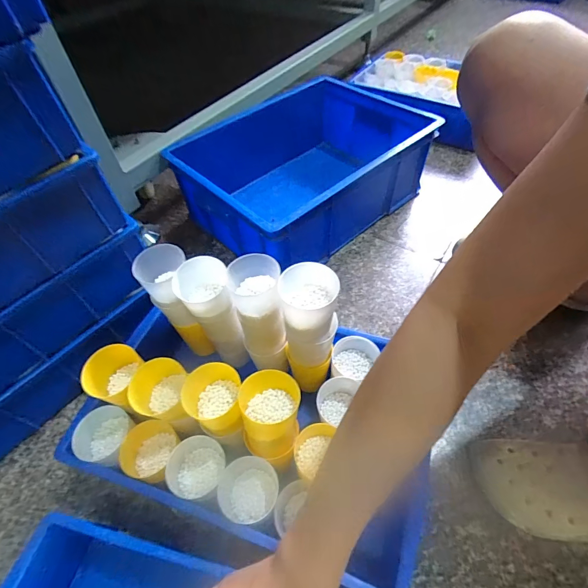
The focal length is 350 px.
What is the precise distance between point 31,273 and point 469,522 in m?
0.609

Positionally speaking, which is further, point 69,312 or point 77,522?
point 69,312

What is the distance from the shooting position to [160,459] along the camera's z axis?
1.379ft

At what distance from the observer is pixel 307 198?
2.738ft

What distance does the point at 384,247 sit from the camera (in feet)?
2.390

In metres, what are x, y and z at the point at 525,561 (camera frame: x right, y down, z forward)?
(0.269, 0.311, 0.404)

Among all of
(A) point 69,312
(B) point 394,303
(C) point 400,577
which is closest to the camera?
(C) point 400,577

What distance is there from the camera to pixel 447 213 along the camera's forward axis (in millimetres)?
1288

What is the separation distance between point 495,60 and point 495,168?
4.50 inches

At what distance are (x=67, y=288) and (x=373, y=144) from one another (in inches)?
30.57

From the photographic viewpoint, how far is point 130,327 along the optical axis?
1.787ft

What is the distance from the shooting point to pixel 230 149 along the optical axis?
81.3cm

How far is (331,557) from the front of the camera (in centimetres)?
23.9

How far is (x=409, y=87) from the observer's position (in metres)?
0.915

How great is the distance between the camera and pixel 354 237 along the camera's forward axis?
75.3 centimetres

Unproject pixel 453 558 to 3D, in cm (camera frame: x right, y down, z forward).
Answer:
(18.8, 31.2, 41.0)

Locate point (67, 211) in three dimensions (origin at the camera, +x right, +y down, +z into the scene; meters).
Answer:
(-0.264, -0.096, 0.404)

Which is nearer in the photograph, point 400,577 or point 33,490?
point 400,577

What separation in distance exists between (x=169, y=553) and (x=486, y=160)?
1.814ft

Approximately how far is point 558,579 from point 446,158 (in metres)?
0.849

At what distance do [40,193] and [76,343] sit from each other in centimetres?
21.7

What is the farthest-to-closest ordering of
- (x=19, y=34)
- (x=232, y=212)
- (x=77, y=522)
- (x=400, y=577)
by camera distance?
1. (x=232, y=212)
2. (x=77, y=522)
3. (x=400, y=577)
4. (x=19, y=34)

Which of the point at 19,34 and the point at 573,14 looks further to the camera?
the point at 573,14
